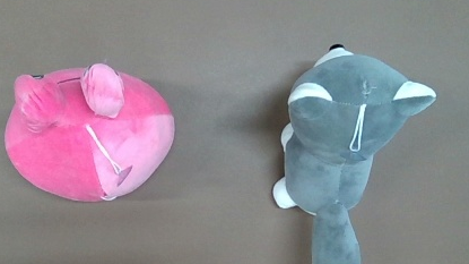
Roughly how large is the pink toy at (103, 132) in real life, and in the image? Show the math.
Actual size: about 18.5 cm
Edge pixels: (5, 132), (174, 132)
Size in pixels = 174 - 5 = 169 px
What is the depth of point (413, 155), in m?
0.573
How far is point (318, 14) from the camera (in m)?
0.558
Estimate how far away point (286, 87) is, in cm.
56.7
